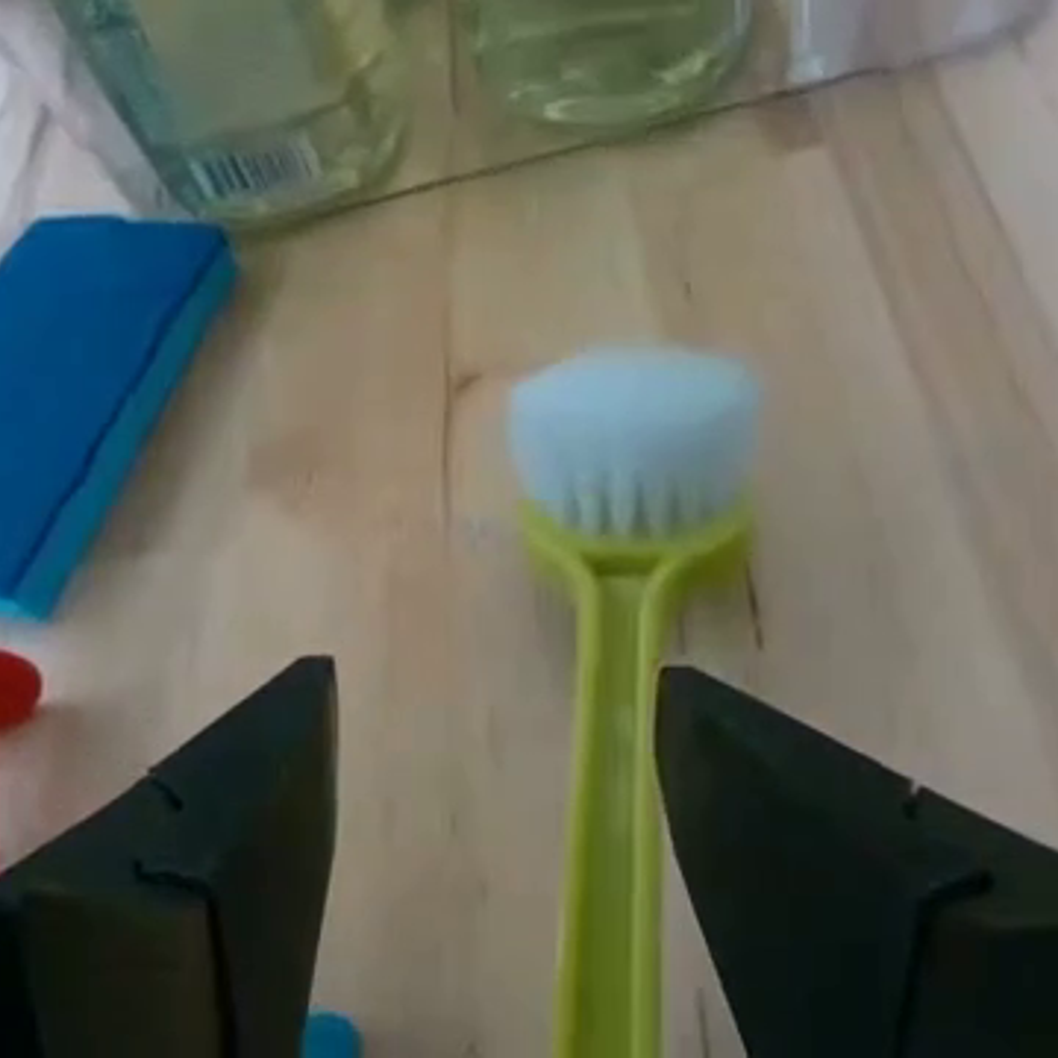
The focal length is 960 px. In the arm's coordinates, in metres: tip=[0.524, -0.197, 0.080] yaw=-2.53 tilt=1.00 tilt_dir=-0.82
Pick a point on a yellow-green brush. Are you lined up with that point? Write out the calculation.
Yellow-green brush: pixel (627, 559)
Where the gripper would land if lowered straight down: (550, 844)
Offset right in the image ~ 0.017 m
Offset up in the image ~ 0.031 m
Image right, in the arm's axes = (cos(yaw), sin(yaw)) = (cos(-2.53), sin(-2.53)) = (-0.819, -0.574)
Image up, in the arm's axes = (-sin(yaw), cos(yaw)) = (0.574, -0.819)
Move = offset right * image right + offset up * image up = 0.017 * (-0.819, -0.574) + 0.031 * (0.574, -0.819) = (0.004, -0.035) m
Goal = tip + move = (0.524, -0.197) + (0.004, -0.035) = (0.528, -0.232) m
Length of the move = sqrt(0.004**2 + (-0.035)**2) = 0.035 m
Lined up (within 0.02 m)? 0.035 >= 0.02, so no
